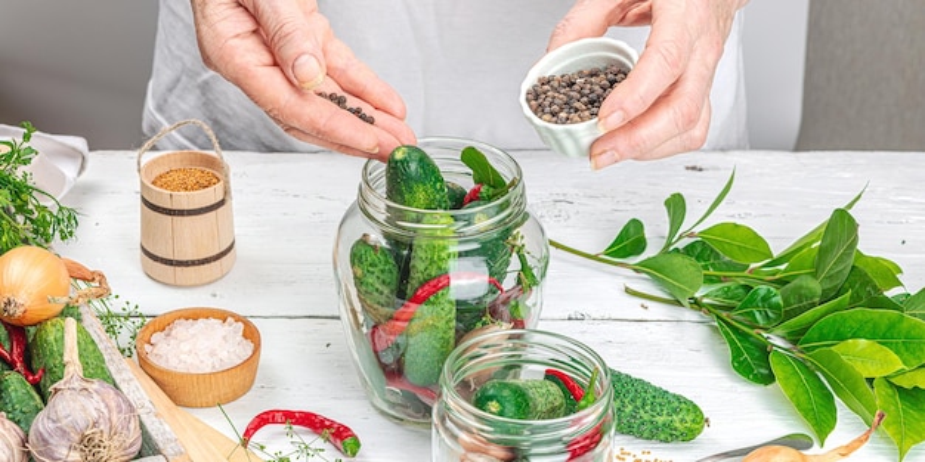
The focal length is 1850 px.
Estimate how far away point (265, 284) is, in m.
1.342
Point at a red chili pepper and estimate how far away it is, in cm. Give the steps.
Pixel: (412, 306)
Edges: (370, 340), (480, 273)
Size in pixels = sqrt((480 - 370)^2 + (340 - 273)^2) = 129 px
Actual size: about 7.9 cm
Distance = focal length * actual size / size in pixels = 1850 * 7.9 / 129 = 113.3 cm
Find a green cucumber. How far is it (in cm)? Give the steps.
Pixel: (435, 307)
Edges: (424, 385), (438, 214)
Size in pixels = sqrt((438 - 424)^2 + (385 - 214)^2) = 172 px
Actual size: about 10.4 cm
Distance = focal length * actual size / size in pixels = 1850 * 10.4 / 172 = 111.9 cm
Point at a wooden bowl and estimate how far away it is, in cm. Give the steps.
Pixel: (204, 380)
Edges: (135, 344), (253, 378)
Size in pixels = sqrt((253 - 135)^2 + (378 - 344)^2) = 123 px
Actual size: about 8.0 cm
Distance = focal length * actual size / size in pixels = 1850 * 8.0 / 123 = 120.3 cm
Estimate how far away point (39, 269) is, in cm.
117.4
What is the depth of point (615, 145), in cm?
123.2
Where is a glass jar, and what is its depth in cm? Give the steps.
Pixel: (449, 294)
Edges: (367, 394), (503, 152)
Size in pixels = sqrt((503 - 367)^2 + (394 - 152)^2) = 278 px
Actual size: about 17.1 cm
Distance = focal length * actual size / size in pixels = 1850 * 17.1 / 278 = 113.8 cm
